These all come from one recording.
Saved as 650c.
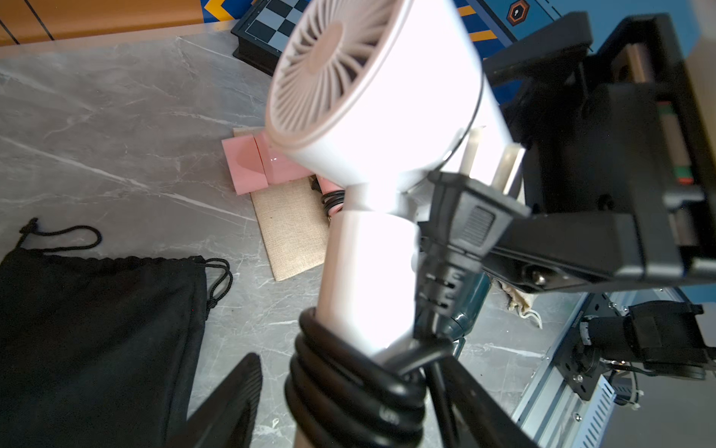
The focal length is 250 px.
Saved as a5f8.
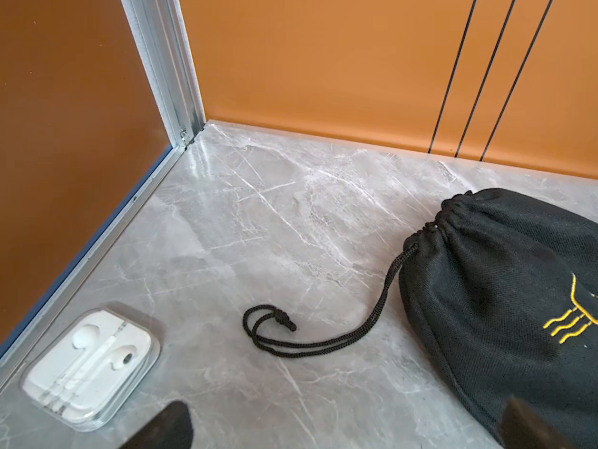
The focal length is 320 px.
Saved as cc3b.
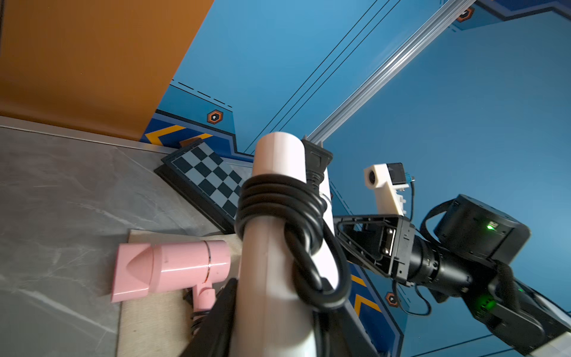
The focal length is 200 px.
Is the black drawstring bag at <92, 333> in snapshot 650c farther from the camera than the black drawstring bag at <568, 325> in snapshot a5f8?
yep
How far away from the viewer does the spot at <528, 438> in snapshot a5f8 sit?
8 cm
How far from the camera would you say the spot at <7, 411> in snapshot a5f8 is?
22 cm
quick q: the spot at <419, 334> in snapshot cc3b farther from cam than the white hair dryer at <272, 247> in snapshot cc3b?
yep
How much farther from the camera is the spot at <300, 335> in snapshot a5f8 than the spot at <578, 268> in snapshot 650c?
15 cm
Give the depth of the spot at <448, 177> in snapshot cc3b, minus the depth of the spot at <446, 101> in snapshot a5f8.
24 cm
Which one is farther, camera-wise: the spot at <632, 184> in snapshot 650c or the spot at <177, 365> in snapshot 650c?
the spot at <177, 365> in snapshot 650c
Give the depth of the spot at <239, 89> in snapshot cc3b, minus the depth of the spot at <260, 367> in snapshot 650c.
42 cm
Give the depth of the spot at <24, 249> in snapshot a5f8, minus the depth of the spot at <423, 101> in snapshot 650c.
22 cm
